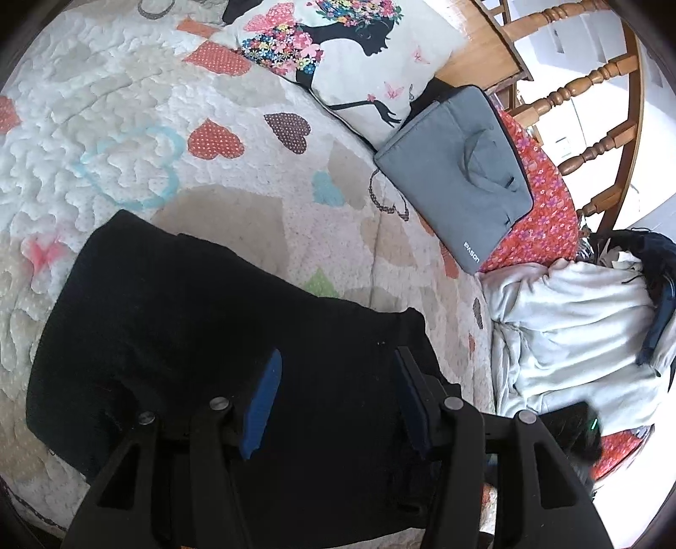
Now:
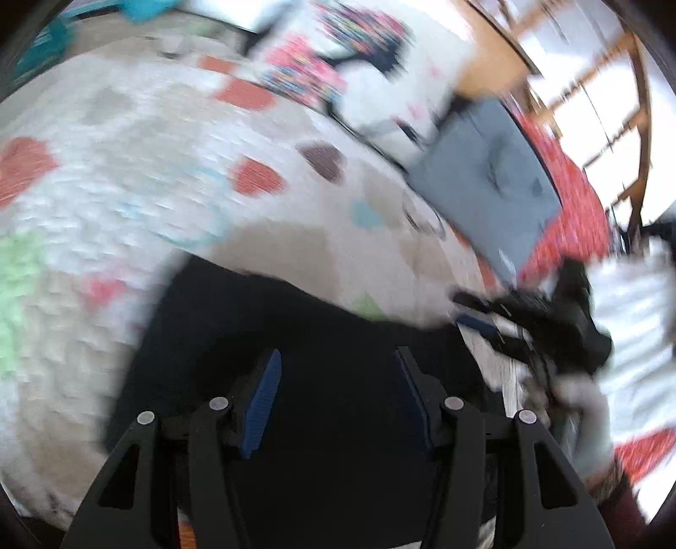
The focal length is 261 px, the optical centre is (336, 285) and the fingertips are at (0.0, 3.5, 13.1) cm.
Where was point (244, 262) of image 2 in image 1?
[188, 227]
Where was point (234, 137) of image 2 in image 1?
[199, 100]
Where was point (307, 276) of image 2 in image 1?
[256, 247]
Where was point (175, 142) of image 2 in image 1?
[138, 101]
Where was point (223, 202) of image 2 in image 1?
[176, 164]
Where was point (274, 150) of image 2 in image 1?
[239, 116]
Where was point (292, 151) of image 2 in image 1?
[259, 118]
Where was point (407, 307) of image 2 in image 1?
[362, 287]
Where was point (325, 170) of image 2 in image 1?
[291, 141]
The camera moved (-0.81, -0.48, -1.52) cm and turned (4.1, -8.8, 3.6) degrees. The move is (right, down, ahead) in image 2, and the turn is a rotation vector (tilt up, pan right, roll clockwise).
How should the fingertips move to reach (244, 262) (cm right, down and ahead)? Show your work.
In image 1: (188, 227)
Lens distortion: too large to triangulate
Depth by eye ≈ 19.2 cm
Right of the camera ≈ -7.1 cm
Down from the camera ≈ -1.7 cm
From the fingertips = (right, down, depth) - fingertips = (-7.1, -1.7, 19.2) - (0.0, 3.5, 13.1) = (-7.1, -5.2, 6.1) cm
Between the fingers? no
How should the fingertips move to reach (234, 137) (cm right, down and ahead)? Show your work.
In image 1: (199, 100)
Lens distortion: too large to triangulate
Depth by eye ≈ 24.6 cm
Right of the camera ≈ -11.7 cm
Down from the camera ≈ -16.8 cm
From the fingertips = (right, down, depth) - fingertips = (-11.7, -16.8, 24.6) - (0.0, 3.5, 13.1) = (-11.7, -20.3, 11.5) cm
Between the fingers? no
